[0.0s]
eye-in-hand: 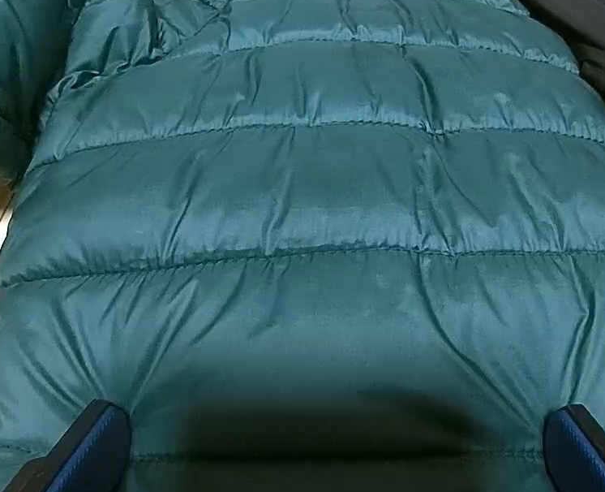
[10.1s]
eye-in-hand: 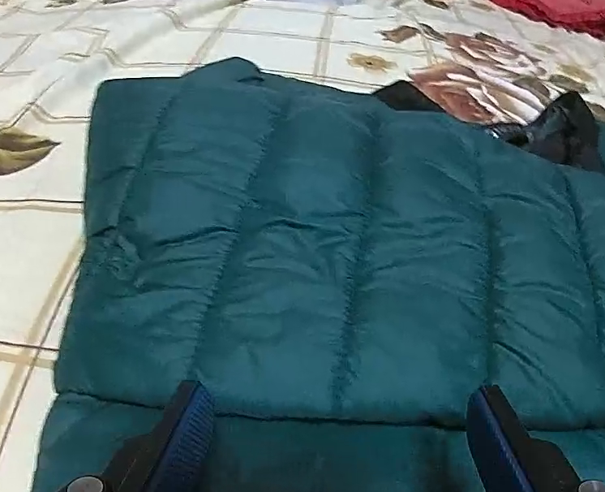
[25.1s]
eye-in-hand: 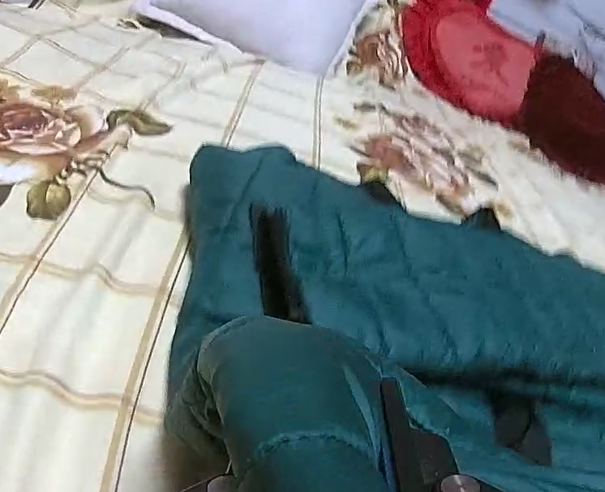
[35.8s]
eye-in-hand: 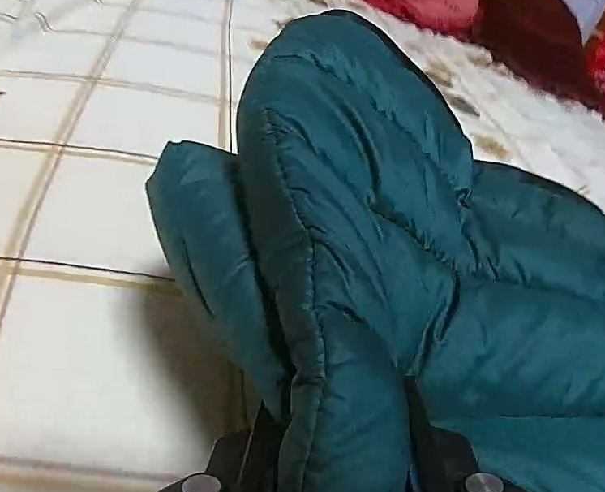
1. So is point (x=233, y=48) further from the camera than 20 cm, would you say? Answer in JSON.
{"answer": true}
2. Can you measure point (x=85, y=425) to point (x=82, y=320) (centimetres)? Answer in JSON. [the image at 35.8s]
{"answer_cm": 4.9}
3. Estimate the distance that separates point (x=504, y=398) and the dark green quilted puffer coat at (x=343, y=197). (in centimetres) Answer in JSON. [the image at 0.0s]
{"answer_cm": 6.1}
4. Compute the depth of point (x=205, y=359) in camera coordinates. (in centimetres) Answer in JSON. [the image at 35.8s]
{"answer_cm": 20.1}
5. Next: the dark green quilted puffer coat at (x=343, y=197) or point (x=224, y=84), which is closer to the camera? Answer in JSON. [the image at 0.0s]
{"answer": "dark green quilted puffer coat at (x=343, y=197)"}
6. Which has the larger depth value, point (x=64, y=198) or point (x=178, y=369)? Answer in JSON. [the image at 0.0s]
{"answer": "point (x=64, y=198)"}
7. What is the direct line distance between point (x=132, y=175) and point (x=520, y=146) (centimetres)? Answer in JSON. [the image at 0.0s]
{"answer_cm": 11.1}
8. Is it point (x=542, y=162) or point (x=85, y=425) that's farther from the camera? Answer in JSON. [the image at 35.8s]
{"answer": "point (x=542, y=162)"}
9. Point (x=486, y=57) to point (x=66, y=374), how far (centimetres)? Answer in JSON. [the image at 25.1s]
{"answer_cm": 123.1}
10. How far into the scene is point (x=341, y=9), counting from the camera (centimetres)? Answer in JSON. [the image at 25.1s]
{"answer_cm": 89.3}
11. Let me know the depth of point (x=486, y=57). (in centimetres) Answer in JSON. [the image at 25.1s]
{"answer_cm": 116.9}
